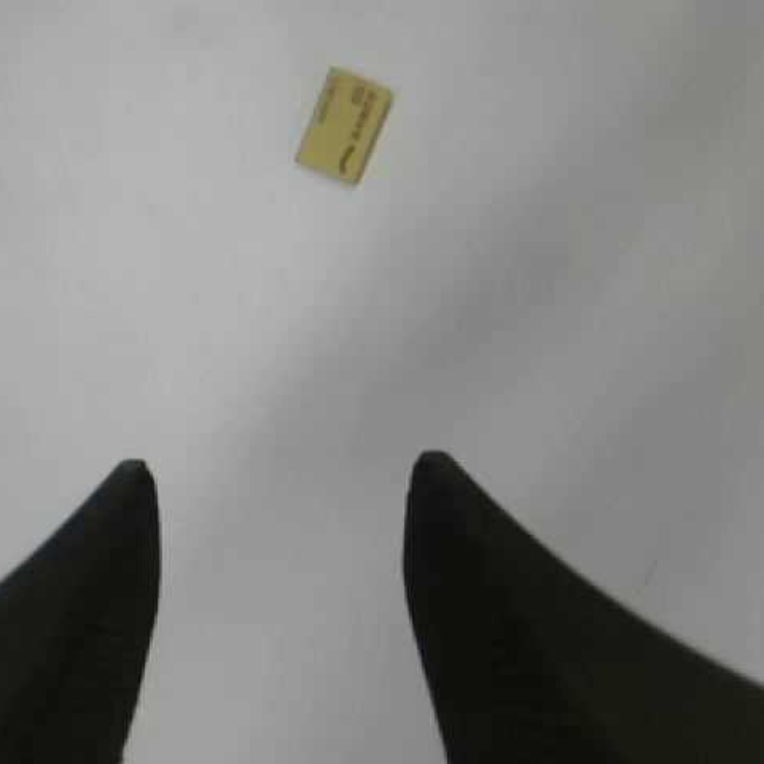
the eraser width (millimeters):
22
the eraser depth (millimeters):
246
true length of the eraser (millimeters):
32
